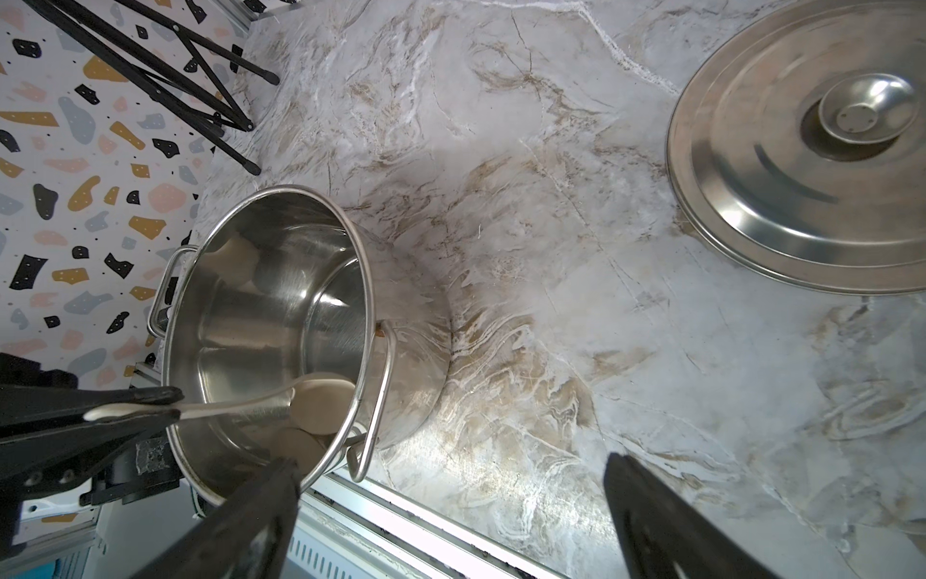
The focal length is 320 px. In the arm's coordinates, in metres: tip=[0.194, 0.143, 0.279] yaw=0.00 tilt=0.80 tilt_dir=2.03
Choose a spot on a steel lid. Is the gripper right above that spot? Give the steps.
Steel lid: pixel (796, 149)
Spot straight below the gripper: (564, 401)
Gap right in the image ≈ 0.208 m
Gap up in the image ≈ 0.205 m
Image right, in the arm's axes = (cos(yaw), sin(yaw)) = (cos(0.00), sin(0.00)) = (1.000, 0.000)
Image up, in the arm's axes = (-sin(yaw), cos(yaw)) = (0.000, 1.000)
Move = gap right × image right + gap up × image up = 0.208 × (1.000, 0.000) + 0.205 × (0.000, 1.000) = (0.208, 0.205) m
Target = tip + move = (0.194, 0.143) + (0.208, 0.205) = (0.402, 0.348) m
Distance to move = √(0.208² + 0.205²) = 0.292 m
Lined up (within 0.02 m)? 0.292 ≥ 0.02, so no
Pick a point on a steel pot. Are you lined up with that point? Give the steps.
Steel pot: pixel (297, 298)
Spot straight below the gripper: (564, 401)
Gap right in the image ≈ -0.344 m
Gap up in the image ≈ 0.117 m
Image right, in the arm's axes = (cos(yaw), sin(yaw)) = (cos(0.00), sin(0.00)) = (1.000, 0.000)
Image up, in the arm's axes = (-sin(yaw), cos(yaw)) = (0.000, 1.000)
Move = gap right × image right + gap up × image up = -0.344 × (1.000, 0.000) + 0.117 × (0.000, 1.000) = (-0.344, 0.117) m
Target = tip + move = (0.194, 0.143) + (-0.344, 0.117) = (-0.150, 0.260) m
Distance to move = √((-0.344)² + 0.117²) = 0.363 m
Lined up (within 0.02 m)? 0.363 ≥ 0.02, so no
